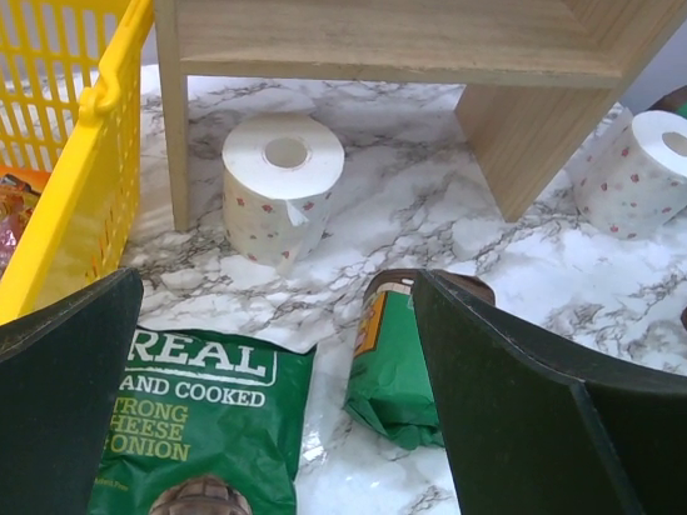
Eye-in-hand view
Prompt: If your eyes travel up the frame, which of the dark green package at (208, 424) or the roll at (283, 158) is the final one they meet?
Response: the roll

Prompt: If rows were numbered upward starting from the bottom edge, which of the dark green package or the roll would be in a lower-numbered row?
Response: the dark green package

